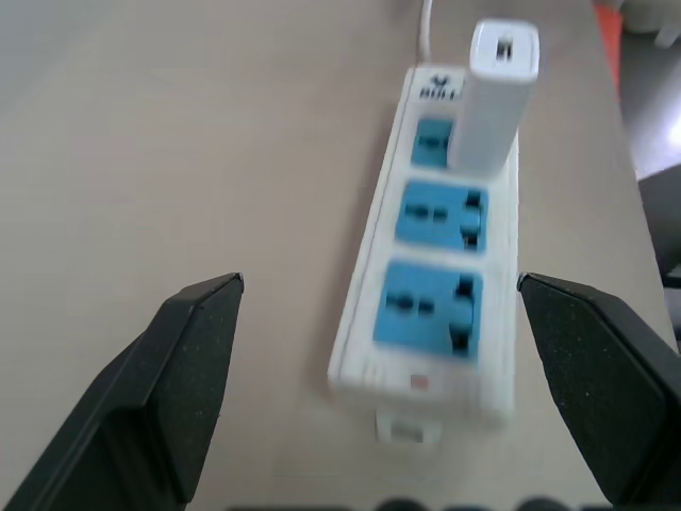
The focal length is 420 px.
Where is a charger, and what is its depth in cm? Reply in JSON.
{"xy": [492, 96], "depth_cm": 13.1}
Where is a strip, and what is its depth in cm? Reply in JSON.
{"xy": [442, 228], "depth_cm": 14.5}
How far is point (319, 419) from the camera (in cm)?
15.7
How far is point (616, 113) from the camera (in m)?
0.244
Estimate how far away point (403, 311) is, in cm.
13.2
